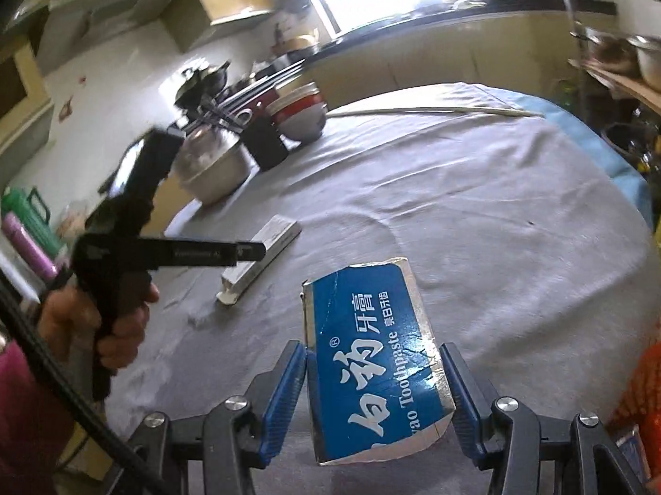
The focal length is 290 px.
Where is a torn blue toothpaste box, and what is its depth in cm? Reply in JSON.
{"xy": [377, 383], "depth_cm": 10.0}
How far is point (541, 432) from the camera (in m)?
0.060
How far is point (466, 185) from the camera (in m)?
0.271
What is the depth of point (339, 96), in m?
1.406
